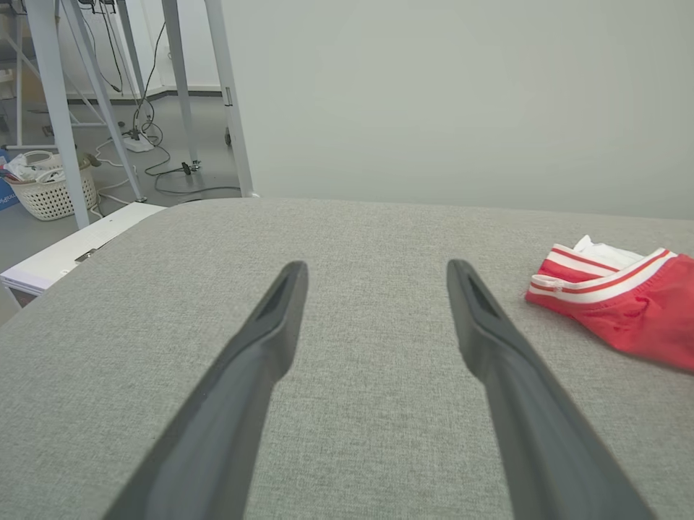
Question: What's the straight distance from the point at (53,77) over to the point at (294,483)? Report lengths in inches. Leave out the unit.
Answer: 42.0

Question: The point at (643,98) or the point at (294,483): which one is nearer the camera?
Answer: point at (294,483)

Question: How far does the point at (53,77) lie from the point of view of this shot? Report lengths in inches. Leave out the unit.
Answer: 32.0

Question: depth from camera for the point at (75,162)
Report lengths in inches. Leave out the unit.
Answer: 36.5

